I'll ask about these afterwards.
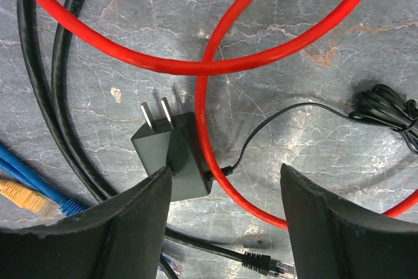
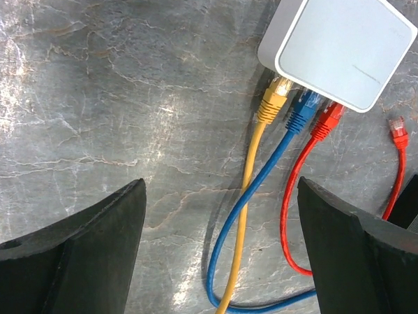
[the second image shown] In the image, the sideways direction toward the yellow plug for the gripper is right.
